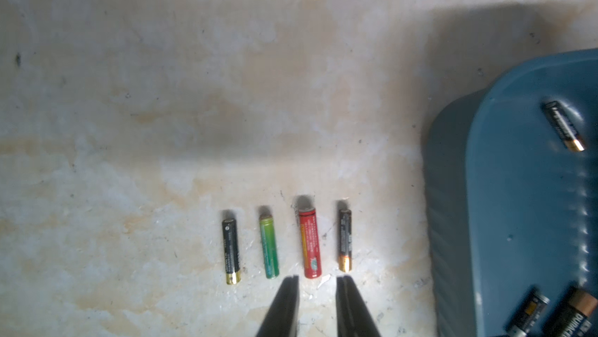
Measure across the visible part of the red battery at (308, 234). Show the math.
True span ≈ 4.8 cm
Opposite edges: (306, 208), (313, 278)
Span in pixels = √((313 − 306)² + (278 − 208)²) = 70 px
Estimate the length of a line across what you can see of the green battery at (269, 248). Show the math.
True span ≈ 4.5 cm
Opposite edges: (265, 214), (273, 278)
Span in pixels = √((273 − 265)² + (278 − 214)²) = 64 px
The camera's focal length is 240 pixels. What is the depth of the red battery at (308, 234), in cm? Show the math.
Distance = focal length × true span ÷ span in pixels = 240 × 4.8 ÷ 70 = 16.5 cm
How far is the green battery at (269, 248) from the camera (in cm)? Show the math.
Distance = focal length × true span ÷ span in pixels = 240 × 4.5 ÷ 64 = 16.9 cm
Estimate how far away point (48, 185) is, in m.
0.164
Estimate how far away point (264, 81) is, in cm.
17.3
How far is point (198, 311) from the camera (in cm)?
17.8
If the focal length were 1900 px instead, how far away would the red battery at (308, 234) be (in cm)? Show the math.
Distance = focal length × true span ÷ span in pixels = 1900 × 4.8 ÷ 70 = 130.3 cm
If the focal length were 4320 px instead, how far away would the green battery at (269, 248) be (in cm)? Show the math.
Distance = focal length × true span ÷ span in pixels = 4320 × 4.5 ÷ 64 = 303.8 cm
